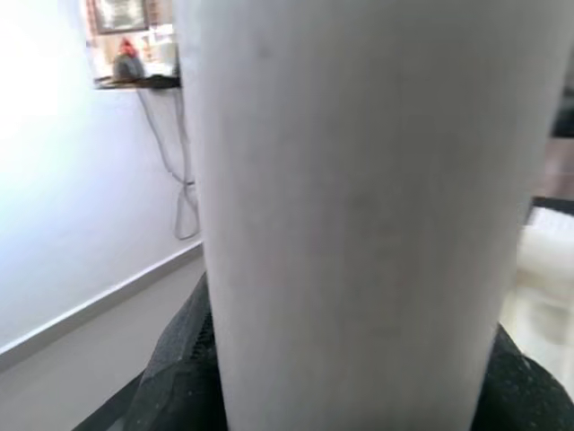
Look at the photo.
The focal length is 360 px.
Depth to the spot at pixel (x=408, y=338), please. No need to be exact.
About 5 centimeters

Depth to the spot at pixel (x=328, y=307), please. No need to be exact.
About 5 centimeters

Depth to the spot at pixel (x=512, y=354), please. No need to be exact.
About 6 centimeters

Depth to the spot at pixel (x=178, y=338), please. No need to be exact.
About 6 centimeters

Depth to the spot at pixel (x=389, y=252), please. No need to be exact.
About 5 centimeters

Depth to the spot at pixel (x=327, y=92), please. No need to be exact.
About 4 centimeters

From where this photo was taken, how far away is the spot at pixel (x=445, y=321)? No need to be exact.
About 5 centimeters

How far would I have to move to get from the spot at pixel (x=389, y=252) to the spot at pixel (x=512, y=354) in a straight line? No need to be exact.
About 4 centimeters

